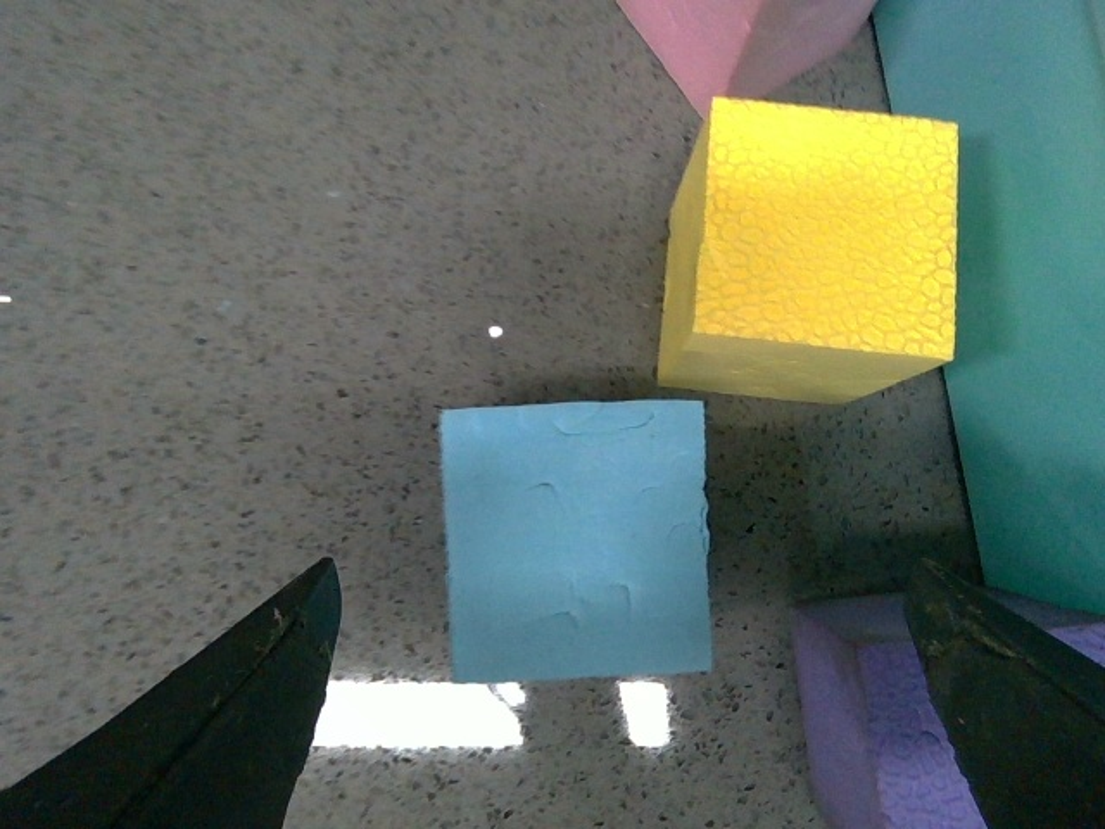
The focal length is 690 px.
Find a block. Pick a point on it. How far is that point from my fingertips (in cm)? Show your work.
Where the fingertips would meet: pixel (607, 577), depth ~ 10.0 cm
Block: pixel (577, 536), depth ~ 15.1 cm
Ahead = object depth - fingertip depth = 15.1 - 10.0 = 5.1 cm
Right of the fingertips ~ -0.3 cm
Down from the fingertips ~ 0.2 cm
Distance = sqrt(ahead**2 + right**2 + down**2) = sqrt(5.1**2 + (-0.3)**2 + 0.2**2) = 5.1 cm
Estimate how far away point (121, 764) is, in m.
0.06
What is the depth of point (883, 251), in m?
0.15
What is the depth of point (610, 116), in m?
0.23
